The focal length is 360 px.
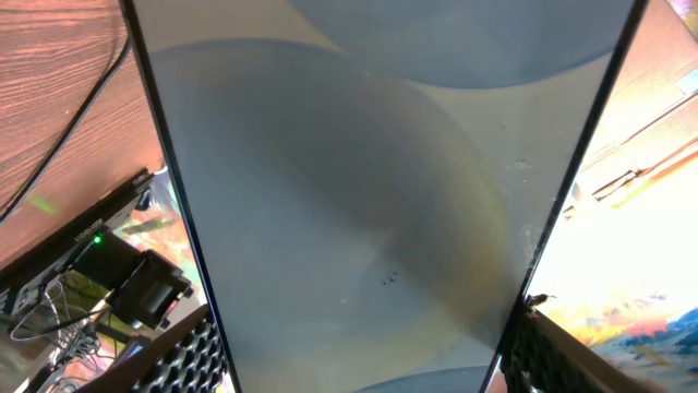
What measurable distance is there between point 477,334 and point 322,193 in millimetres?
56

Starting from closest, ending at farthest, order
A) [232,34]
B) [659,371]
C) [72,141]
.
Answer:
[232,34]
[72,141]
[659,371]

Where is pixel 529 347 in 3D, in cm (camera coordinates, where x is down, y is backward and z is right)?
(3.4, -7.9, 4.0)

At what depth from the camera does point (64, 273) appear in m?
0.437

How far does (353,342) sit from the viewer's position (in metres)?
0.092

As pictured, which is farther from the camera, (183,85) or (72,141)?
(72,141)

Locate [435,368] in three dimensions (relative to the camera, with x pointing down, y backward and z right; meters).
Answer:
(0.047, -0.098, 0.024)

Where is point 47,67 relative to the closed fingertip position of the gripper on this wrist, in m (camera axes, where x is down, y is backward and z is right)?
(-0.119, -0.134, -0.197)

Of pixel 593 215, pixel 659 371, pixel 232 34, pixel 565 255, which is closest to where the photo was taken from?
pixel 232 34

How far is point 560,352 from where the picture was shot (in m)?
0.070

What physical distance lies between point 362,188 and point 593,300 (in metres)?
1.353

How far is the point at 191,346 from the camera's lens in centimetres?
7.7

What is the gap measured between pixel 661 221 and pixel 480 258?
116.9 centimetres

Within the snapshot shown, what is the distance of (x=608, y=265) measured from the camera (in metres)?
1.044

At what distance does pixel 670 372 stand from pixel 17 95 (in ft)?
5.895

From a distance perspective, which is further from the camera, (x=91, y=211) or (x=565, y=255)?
(x=565, y=255)

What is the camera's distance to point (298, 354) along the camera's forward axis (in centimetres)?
9.5

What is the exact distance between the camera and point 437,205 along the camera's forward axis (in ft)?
0.236

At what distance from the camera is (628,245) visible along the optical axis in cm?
99.4

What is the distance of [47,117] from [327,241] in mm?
301

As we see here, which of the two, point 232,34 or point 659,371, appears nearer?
point 232,34

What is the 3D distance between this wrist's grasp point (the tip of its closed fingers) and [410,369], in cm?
2.3

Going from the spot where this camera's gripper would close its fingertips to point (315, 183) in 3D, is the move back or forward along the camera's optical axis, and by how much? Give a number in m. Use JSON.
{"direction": "back", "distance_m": 0.025}

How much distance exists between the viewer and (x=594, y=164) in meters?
0.889

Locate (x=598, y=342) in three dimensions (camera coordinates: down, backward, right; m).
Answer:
(0.503, -1.217, 0.862)

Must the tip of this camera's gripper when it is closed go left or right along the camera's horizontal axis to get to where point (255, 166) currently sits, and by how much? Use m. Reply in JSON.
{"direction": "left", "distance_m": 0.017}

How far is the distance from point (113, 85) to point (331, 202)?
0.334 meters
